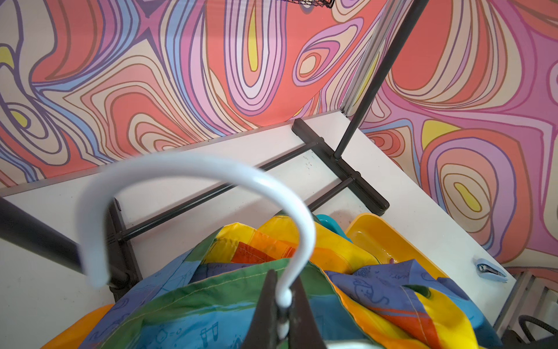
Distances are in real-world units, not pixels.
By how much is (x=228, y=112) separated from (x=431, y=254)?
2.197 ft

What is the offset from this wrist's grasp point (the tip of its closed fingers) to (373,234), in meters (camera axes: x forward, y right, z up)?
(0.390, 0.232, -0.094)

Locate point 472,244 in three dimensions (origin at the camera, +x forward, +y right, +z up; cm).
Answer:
(54.3, 53.5, -19.0)

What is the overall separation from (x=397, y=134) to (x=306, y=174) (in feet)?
1.35

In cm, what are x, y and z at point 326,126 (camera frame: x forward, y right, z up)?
(75.8, 18.1, 16.4)

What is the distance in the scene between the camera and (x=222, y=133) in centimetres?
63.5

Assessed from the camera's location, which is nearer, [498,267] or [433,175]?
[498,267]

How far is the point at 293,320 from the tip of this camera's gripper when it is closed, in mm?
31

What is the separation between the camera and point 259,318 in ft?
0.21

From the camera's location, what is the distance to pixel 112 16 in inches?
13.46

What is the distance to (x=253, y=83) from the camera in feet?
1.90

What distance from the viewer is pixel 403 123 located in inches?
27.60

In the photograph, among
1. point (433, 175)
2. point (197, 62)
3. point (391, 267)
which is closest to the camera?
point (391, 267)

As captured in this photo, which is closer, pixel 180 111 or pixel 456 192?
pixel 180 111

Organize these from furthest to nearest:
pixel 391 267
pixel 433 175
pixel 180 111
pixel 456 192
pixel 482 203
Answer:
pixel 433 175 → pixel 456 192 → pixel 482 203 → pixel 180 111 → pixel 391 267

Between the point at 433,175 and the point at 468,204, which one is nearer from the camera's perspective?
the point at 468,204

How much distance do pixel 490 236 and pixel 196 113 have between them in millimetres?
916

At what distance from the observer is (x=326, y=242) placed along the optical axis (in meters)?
0.29

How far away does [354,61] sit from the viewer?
0.73 meters

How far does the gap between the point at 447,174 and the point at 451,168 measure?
2.2cm

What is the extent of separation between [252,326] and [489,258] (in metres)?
0.76

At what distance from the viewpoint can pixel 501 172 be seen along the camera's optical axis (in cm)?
51.4

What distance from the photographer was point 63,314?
0.31 metres

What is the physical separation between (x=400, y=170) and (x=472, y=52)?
34.3 centimetres

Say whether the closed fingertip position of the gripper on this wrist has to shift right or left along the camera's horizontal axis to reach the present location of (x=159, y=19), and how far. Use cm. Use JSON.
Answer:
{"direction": "left", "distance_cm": 23.4}

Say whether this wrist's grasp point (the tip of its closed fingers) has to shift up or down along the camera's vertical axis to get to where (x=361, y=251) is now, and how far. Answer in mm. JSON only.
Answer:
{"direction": "down", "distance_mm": 61}

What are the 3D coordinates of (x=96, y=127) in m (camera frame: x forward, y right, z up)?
(0.436, -0.412, 0.093)
